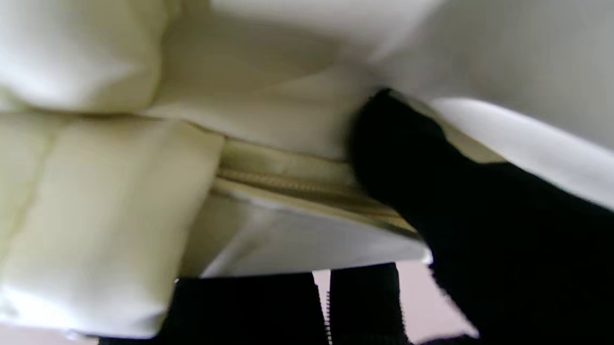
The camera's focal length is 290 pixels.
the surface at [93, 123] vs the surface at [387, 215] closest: The surface at [93, 123]
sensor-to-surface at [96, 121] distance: 81 mm
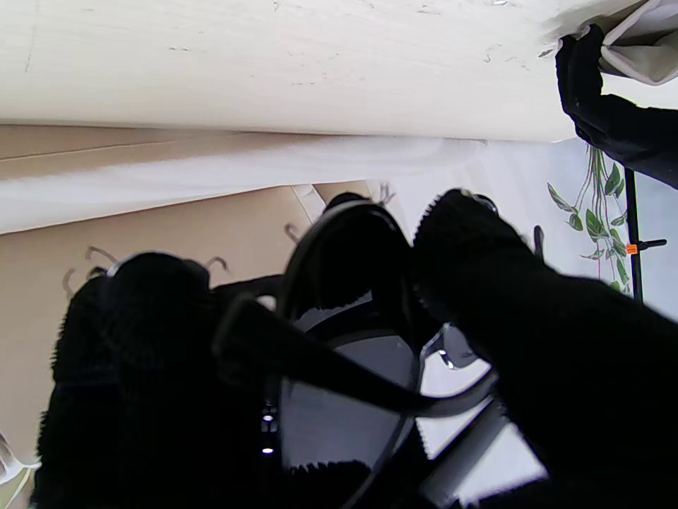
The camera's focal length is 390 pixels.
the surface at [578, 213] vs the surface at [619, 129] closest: The surface at [619, 129]
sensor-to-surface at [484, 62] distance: 370 mm
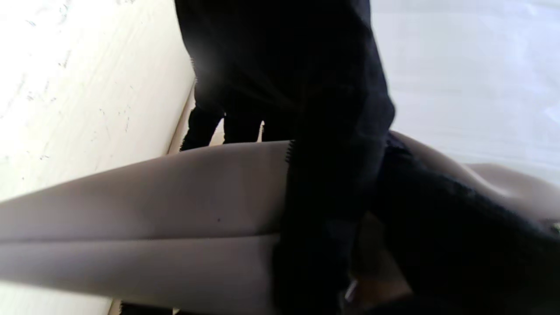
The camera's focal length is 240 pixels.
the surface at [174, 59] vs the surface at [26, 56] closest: The surface at [26, 56]
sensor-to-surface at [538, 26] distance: 453 mm
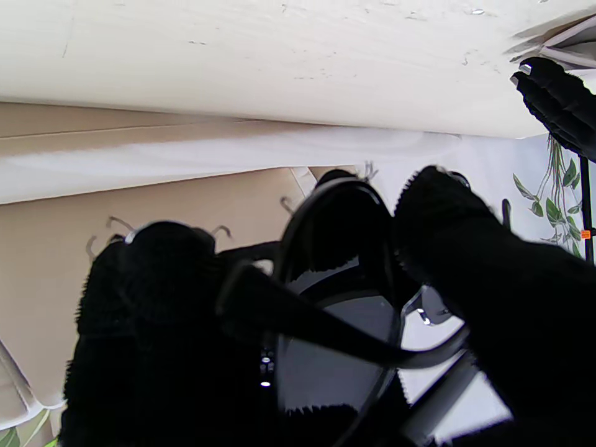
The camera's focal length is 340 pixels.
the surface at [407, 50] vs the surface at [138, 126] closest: The surface at [407, 50]
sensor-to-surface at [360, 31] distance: 270 mm
